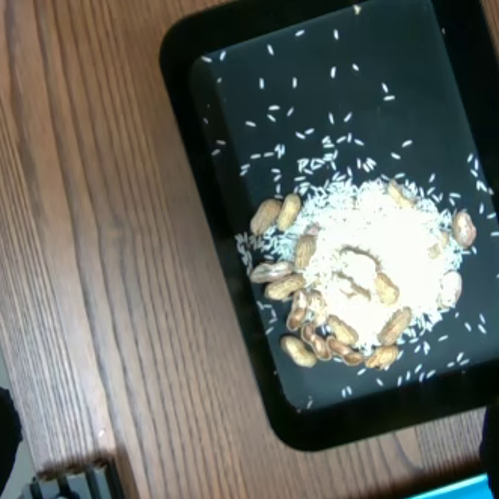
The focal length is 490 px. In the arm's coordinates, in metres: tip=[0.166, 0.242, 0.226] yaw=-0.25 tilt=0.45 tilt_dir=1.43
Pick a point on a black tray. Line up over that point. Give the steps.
Black tray: pixel (416, 39)
Spot straight below the gripper: (267, 289)
Gap right in the picture: about 0.095 m
Gap up in the picture: about 0.164 m
Picture right, in the arm's axes = (cos(yaw), sin(yaw)) = (cos(-0.25), sin(-0.25)) = (0.969, -0.247)
Picture up, in the arm's axes = (-sin(yaw), cos(yaw)) = (0.247, 0.969)
Move = gap right * picture right + gap up * picture up = 0.095 * (0.969, -0.247) + 0.164 * (0.247, 0.969) = (0.133, 0.135) m
New position = tip + move = (0.166, 0.242) + (0.133, 0.135) = (0.299, 0.377) m
Distance to move = sqrt(0.133^2 + 0.135^2) = 0.190 m
Already lined up (within 0.02 m)? 0.190 >= 0.02, so no
